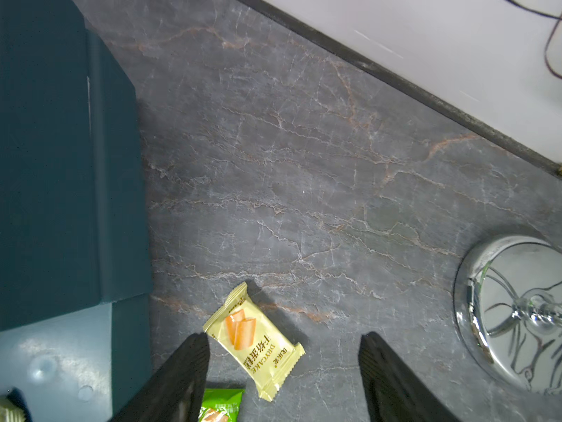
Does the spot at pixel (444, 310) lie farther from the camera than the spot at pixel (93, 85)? yes
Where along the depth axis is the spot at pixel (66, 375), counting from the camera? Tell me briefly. It's roughly 20.8 centimeters from the lens.
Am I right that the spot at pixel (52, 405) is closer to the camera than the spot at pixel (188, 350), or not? no
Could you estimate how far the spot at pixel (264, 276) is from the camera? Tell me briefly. Looks like 24.0 centimeters.
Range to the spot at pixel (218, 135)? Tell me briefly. 26.4 centimeters or so.
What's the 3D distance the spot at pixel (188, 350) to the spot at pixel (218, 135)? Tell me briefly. They're about 22.3 centimeters apart.
